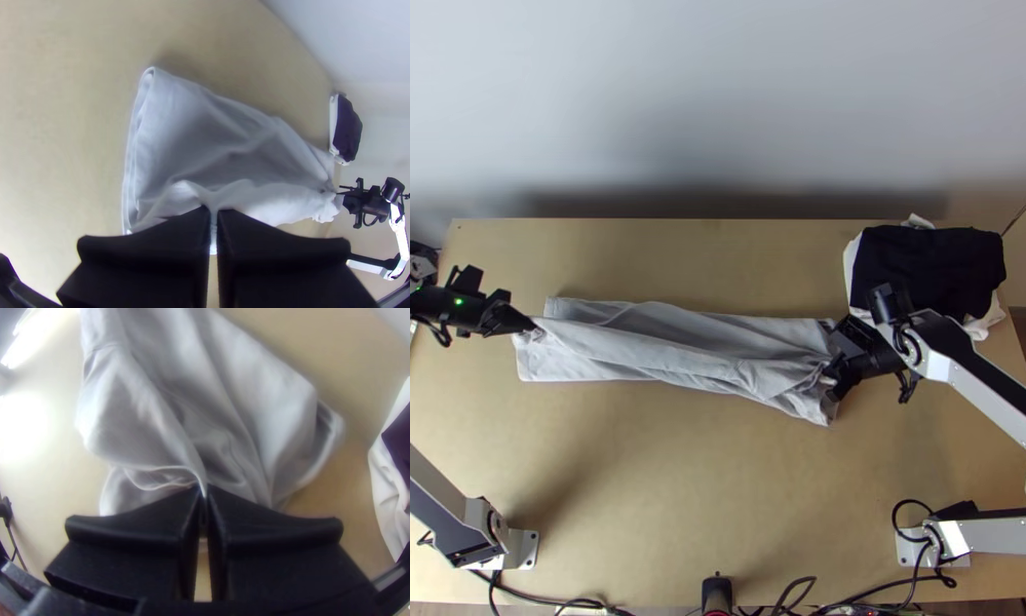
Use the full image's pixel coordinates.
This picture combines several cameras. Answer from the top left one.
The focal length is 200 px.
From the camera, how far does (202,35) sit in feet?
0.666

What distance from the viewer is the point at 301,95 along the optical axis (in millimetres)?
392

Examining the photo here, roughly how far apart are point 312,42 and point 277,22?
0.477 meters

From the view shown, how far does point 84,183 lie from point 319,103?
0.577 metres

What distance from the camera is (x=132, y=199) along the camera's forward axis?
0.535 feet

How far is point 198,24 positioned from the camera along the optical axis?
198 mm

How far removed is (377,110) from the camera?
3.742 feet

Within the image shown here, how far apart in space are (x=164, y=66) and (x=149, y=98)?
0.149 feet

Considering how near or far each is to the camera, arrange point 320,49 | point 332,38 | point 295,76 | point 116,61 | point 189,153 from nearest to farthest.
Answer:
point 116,61
point 189,153
point 295,76
point 332,38
point 320,49

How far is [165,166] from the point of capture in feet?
0.588

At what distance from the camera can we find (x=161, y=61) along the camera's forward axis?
0.570 feet

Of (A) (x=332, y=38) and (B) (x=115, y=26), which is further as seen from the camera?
(A) (x=332, y=38)

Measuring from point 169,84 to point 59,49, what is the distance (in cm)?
10.7

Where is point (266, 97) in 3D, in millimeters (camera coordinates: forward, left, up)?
(293, -97, 91)

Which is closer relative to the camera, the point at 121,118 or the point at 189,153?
the point at 121,118

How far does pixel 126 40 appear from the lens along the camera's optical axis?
14.8 cm

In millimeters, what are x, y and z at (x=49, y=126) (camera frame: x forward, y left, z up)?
(115, 119, 21)
